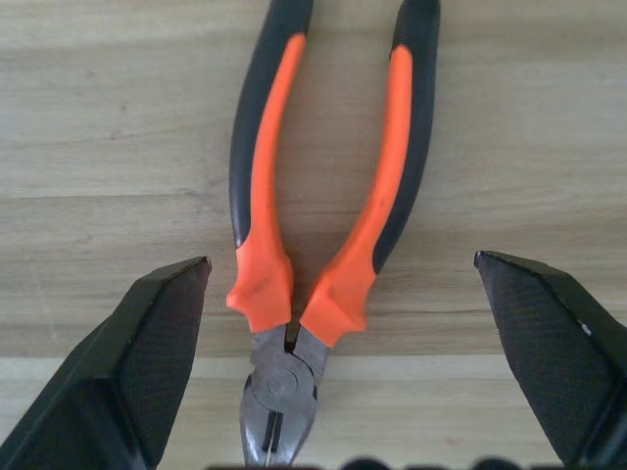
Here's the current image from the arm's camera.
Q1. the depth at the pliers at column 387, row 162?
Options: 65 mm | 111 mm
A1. 111 mm

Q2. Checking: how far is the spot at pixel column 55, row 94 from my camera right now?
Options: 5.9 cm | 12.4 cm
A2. 12.4 cm

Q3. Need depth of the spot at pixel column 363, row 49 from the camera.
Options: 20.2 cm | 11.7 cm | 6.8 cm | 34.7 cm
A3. 11.7 cm

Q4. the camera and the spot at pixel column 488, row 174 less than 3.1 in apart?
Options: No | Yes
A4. No

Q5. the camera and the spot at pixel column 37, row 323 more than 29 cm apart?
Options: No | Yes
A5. No

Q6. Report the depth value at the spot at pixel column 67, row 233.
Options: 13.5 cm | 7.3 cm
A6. 13.5 cm

